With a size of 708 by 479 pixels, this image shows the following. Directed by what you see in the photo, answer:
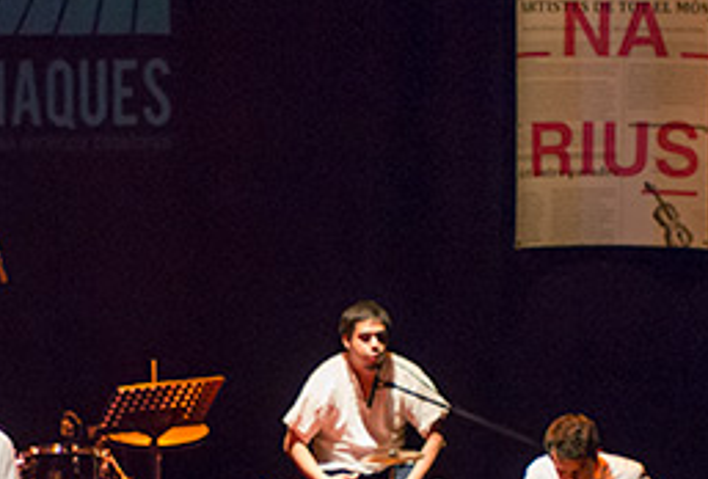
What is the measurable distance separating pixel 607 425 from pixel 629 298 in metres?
0.58

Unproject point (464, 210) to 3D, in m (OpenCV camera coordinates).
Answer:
(0.50, -0.13, 17.13)

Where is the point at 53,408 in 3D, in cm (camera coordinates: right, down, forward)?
(-139, 78, 1742)

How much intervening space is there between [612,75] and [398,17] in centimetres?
103

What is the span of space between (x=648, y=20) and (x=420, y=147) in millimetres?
1199

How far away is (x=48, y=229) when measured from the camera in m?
17.3

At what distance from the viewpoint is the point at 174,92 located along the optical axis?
17162 mm

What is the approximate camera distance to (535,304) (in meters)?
17.1

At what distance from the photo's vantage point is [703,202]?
55.3ft

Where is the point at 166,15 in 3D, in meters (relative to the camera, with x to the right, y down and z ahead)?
(-0.85, -1.01, 17.08)

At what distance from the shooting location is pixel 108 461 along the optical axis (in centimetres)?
1555

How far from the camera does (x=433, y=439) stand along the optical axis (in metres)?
16.0

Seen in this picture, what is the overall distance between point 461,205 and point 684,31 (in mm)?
1286

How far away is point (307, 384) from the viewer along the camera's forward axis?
637 inches

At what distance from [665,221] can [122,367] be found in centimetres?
261

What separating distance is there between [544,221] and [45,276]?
7.57ft

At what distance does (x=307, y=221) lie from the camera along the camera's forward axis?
56.6 ft

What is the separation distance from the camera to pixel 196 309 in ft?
56.9
